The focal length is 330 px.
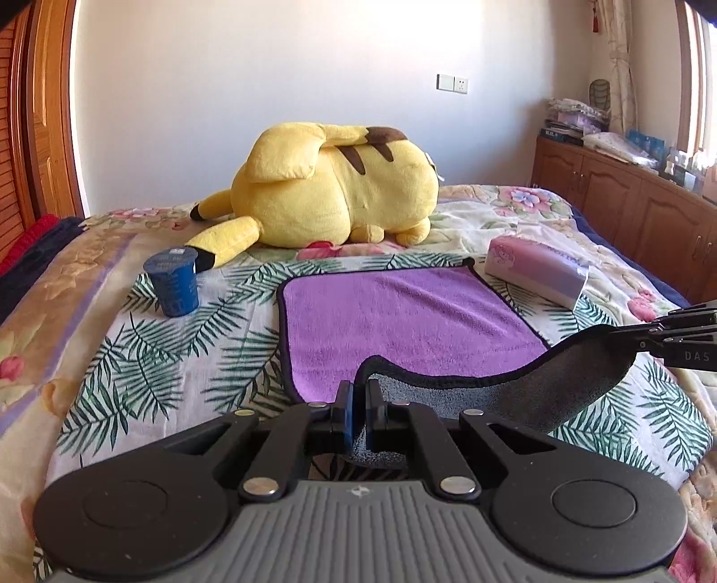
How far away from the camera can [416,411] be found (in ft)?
0.317

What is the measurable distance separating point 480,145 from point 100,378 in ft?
6.006

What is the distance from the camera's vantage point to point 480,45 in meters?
1.223

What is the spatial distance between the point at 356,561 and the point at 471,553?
18mm

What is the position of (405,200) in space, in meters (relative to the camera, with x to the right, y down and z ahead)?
(0.079, -0.198, 0.573)

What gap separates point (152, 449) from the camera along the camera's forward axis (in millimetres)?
65

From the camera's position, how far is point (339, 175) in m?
0.545

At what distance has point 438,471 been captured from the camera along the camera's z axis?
0.064 m

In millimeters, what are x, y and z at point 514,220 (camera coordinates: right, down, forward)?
(395, -233, 782)

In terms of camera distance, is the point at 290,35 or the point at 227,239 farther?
the point at 290,35

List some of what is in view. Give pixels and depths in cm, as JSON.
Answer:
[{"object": "towel", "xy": [403, 314], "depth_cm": 37.4}, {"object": "bed", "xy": [135, 359], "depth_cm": 28.7}]

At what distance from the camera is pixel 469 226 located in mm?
734

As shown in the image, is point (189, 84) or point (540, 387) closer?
point (540, 387)

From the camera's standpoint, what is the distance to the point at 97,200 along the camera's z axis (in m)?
1.257

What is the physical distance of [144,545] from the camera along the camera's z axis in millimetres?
36

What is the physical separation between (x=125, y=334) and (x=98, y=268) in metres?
0.236

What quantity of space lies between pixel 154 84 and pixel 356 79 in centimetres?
95.7
